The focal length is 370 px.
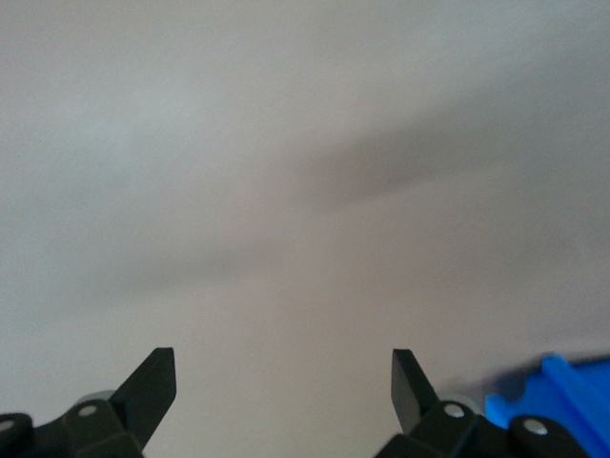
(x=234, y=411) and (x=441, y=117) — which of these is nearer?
(x=441, y=117)

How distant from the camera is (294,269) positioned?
0.33m

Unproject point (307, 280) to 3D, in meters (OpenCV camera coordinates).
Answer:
(-0.001, 0.042, 0.331)

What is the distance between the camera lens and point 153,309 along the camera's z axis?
1.136 feet

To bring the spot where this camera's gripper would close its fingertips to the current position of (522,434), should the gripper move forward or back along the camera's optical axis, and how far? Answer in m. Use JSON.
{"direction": "back", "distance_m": 0.071}

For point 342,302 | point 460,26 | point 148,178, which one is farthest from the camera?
point 342,302

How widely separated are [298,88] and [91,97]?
6.19 inches

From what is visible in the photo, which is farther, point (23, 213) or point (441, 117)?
point (23, 213)

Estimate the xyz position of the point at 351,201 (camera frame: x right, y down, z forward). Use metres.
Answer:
(0.036, -0.026, 0.304)

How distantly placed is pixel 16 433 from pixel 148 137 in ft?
0.77

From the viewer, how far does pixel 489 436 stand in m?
0.10

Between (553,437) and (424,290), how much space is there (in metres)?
0.24

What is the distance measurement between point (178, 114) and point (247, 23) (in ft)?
0.27

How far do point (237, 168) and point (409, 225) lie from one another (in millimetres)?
149

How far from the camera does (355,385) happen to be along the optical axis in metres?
0.37

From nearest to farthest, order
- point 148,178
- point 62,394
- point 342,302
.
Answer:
point 148,178 < point 342,302 < point 62,394

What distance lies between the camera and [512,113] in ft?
0.90

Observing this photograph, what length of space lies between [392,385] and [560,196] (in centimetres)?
24.4

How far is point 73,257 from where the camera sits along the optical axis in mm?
324

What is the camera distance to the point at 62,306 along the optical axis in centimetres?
34.4

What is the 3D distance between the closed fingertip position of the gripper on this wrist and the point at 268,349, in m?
0.20

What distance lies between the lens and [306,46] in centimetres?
26.0

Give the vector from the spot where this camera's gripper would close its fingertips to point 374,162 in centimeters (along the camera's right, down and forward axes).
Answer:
(6.2, -11.8, 12.7)

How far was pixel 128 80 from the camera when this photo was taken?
27.1cm

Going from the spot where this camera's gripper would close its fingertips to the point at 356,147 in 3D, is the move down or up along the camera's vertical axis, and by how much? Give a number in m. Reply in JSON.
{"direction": "up", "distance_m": 0.129}

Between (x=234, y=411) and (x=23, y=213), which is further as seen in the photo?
(x=234, y=411)

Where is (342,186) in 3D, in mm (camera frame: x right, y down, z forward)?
(28, -38, 300)
